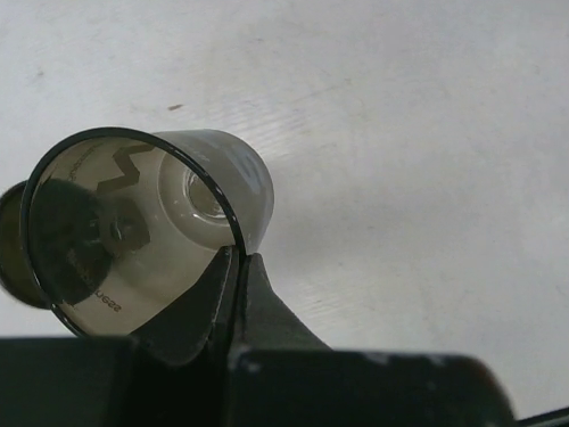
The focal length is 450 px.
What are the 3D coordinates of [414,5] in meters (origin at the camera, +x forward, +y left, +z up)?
(0.364, -0.105, 0.168)

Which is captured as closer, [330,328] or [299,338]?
[299,338]

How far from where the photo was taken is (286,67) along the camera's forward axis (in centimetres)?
37.0

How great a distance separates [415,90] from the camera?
369mm

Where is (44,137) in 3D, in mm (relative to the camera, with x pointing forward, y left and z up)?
(379, 211, 67)

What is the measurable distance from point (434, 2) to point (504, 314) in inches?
10.29

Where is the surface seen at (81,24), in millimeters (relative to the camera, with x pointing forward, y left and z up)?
(370, 175, 162)

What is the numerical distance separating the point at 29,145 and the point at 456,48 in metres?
0.37

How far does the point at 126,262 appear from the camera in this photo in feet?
0.65

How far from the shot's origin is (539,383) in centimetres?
38.5

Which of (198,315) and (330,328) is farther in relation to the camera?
(330,328)

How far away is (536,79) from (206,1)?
275 mm

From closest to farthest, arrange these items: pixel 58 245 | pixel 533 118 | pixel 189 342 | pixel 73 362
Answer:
pixel 73 362 < pixel 189 342 < pixel 58 245 < pixel 533 118

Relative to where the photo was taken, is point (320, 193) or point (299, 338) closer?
point (299, 338)

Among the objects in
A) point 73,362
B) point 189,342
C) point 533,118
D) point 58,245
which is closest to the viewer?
point 73,362

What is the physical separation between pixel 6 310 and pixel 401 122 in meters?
0.39

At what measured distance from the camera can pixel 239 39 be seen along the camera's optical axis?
0.37 metres

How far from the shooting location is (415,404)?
31 millimetres

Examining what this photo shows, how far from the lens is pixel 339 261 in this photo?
38.1 cm

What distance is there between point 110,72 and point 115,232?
0.753 feet

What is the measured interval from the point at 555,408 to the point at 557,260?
0.12 meters

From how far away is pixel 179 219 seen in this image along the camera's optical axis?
0.23 metres

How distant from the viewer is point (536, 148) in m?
0.37
